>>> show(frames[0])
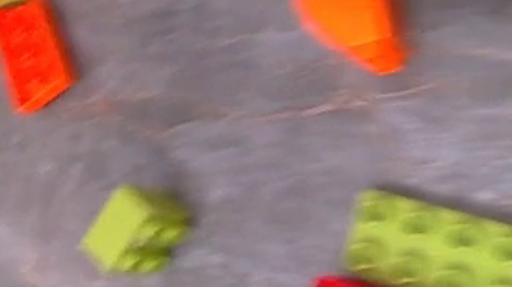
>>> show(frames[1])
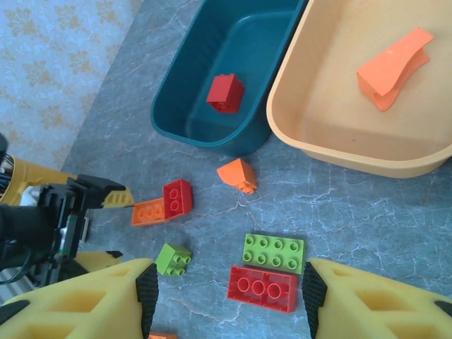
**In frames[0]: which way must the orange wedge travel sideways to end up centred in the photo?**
left

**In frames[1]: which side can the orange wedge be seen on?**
right

